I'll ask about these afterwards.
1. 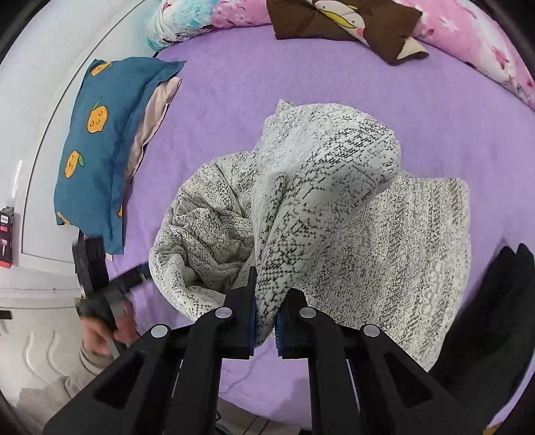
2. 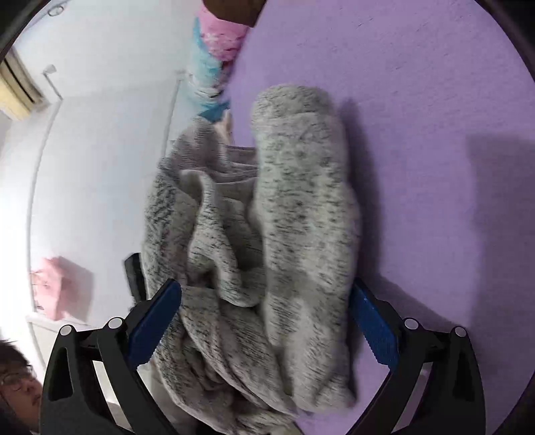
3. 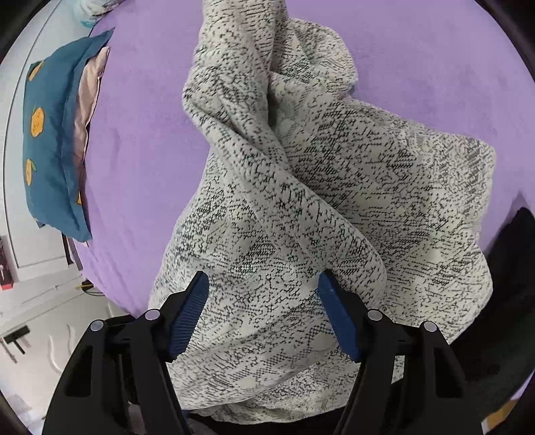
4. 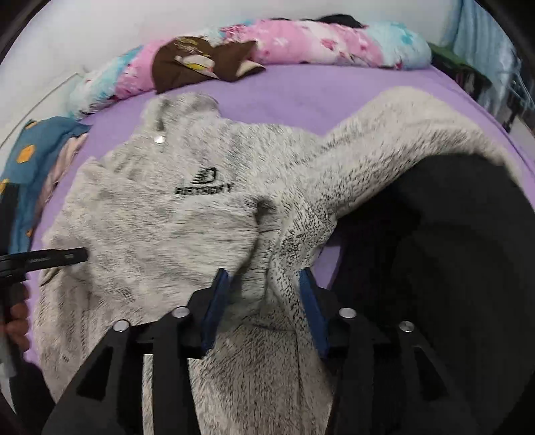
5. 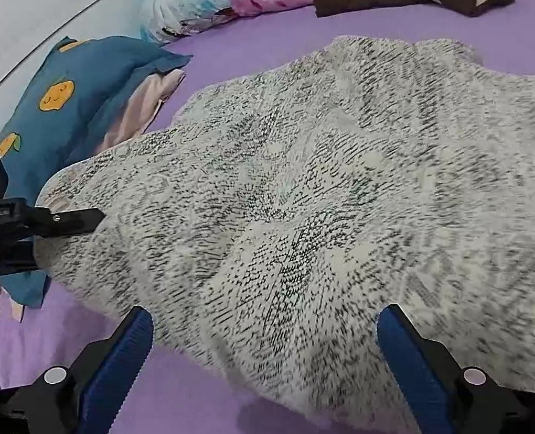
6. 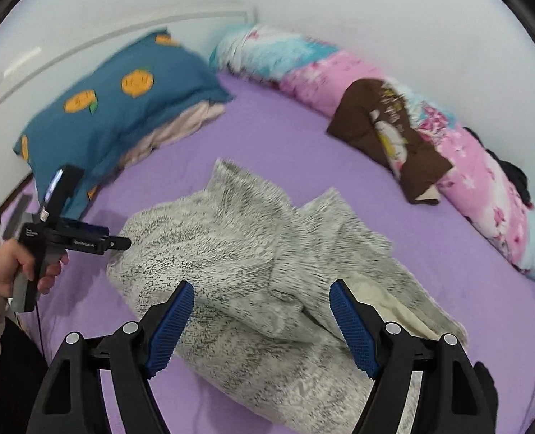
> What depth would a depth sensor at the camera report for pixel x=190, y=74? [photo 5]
66.4 cm
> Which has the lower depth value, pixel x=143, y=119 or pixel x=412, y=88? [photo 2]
pixel x=412, y=88
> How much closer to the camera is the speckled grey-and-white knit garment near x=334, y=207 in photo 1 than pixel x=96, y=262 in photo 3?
30.2 cm
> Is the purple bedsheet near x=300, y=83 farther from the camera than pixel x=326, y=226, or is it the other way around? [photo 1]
the purple bedsheet near x=300, y=83
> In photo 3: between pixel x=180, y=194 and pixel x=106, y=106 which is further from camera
pixel x=106, y=106
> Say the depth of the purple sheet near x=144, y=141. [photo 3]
25.3 cm
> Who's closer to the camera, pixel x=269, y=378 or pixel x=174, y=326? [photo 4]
pixel x=174, y=326
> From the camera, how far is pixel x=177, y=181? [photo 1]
40.9 cm
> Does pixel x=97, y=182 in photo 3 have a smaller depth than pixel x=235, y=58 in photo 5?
yes
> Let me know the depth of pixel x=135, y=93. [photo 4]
65.7 cm
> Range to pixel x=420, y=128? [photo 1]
26.4 cm
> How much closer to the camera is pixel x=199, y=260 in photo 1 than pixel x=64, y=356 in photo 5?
9.8 cm
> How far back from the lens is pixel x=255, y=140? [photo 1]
36.6 cm
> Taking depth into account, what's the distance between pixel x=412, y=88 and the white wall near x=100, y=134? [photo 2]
161.5 cm
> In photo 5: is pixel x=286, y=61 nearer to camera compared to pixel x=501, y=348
no
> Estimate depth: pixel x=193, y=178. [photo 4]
26.1 cm
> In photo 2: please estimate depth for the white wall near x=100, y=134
100.2 cm
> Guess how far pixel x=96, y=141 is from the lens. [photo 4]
50.4 cm
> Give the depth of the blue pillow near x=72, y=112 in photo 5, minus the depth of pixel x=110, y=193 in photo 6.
8.9 cm
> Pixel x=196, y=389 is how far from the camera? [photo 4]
14.6 cm
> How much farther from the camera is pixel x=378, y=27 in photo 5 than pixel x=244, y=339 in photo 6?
24.2 cm
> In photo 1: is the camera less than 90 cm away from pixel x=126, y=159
yes
